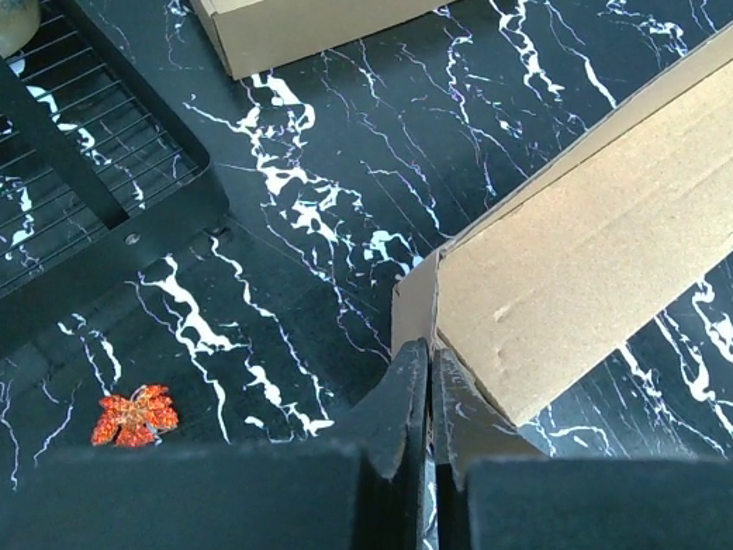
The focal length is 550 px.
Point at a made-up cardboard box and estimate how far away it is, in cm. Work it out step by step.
Pixel: (546, 284)
Edge pixels: (612, 113), (728, 254)
Size in the image = sqrt((728 - 612)^2 + (254 - 113)^2) = 183 px
Real size: about 6.8 cm
Depth = focal length * real size / size in the image = 550 * 6.8 / 183 = 20.4 cm
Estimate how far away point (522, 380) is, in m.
0.18
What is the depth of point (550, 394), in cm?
17.8
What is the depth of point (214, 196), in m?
0.33
